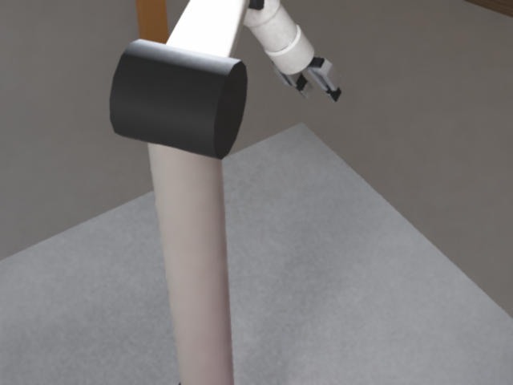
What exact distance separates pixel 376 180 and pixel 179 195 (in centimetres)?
198.4

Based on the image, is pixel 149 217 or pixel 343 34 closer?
pixel 149 217

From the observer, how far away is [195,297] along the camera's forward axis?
873 mm

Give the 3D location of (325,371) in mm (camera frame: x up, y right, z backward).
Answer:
(-275, 105, -1373)

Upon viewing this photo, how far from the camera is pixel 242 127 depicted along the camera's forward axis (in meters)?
2.87

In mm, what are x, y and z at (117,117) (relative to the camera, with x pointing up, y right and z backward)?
(59, -110, -705)

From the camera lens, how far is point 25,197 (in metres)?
2.65

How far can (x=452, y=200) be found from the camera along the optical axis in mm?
2640

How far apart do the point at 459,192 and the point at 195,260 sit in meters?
1.95

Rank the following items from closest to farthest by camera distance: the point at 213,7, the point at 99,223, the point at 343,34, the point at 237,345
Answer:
the point at 213,7
the point at 237,345
the point at 99,223
the point at 343,34

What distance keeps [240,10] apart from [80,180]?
1843 millimetres

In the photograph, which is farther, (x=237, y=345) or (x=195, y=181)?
(x=237, y=345)

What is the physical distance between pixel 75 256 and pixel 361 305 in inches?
19.37

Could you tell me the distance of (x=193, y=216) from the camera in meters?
0.79

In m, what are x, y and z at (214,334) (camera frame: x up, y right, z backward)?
(-0.147, -0.044, -0.928)

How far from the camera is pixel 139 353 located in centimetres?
139.6

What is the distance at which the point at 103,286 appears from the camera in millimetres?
1488

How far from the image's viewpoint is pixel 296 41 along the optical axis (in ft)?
4.01

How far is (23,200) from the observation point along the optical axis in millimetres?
2644

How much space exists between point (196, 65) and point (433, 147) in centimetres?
219.4

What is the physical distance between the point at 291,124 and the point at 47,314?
5.095ft

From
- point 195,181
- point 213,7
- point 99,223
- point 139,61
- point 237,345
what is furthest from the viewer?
point 99,223
